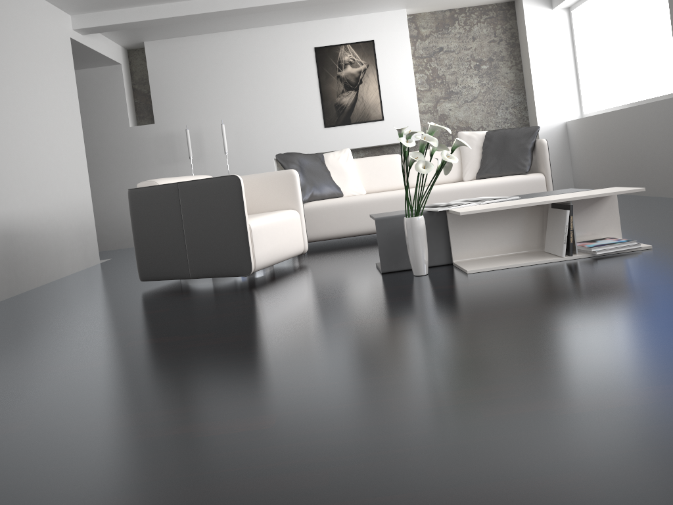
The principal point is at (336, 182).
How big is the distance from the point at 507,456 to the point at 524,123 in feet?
22.3

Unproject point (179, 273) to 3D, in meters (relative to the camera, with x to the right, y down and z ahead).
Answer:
(-0.99, 0.57, 3.65)

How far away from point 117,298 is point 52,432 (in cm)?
209

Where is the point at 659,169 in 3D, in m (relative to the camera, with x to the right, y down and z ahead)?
(2.94, -0.12, 5.27)

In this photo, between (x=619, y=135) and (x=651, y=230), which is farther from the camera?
(x=619, y=135)

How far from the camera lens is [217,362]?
6.47 ft

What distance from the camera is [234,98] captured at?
23.5 ft

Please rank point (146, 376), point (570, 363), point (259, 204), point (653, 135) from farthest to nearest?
point (653, 135) → point (259, 204) → point (146, 376) → point (570, 363)

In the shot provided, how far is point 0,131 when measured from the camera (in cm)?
430

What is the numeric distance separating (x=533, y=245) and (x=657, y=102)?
283 centimetres

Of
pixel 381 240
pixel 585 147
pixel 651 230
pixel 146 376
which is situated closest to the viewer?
pixel 146 376

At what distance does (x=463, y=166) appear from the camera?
17.5 ft

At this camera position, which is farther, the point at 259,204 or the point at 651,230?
the point at 259,204

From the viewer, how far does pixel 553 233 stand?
3.09 metres

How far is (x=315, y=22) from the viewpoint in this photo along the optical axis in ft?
23.4

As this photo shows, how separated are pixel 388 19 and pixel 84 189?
4025 mm

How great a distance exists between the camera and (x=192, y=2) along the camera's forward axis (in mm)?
5817

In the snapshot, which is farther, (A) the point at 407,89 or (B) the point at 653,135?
(A) the point at 407,89

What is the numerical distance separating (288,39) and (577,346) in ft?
19.8

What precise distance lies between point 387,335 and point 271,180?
7.46 ft

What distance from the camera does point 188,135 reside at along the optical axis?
694cm

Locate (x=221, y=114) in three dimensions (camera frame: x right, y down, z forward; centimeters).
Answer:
(-143, -84, 716)

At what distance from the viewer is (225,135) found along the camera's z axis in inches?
269
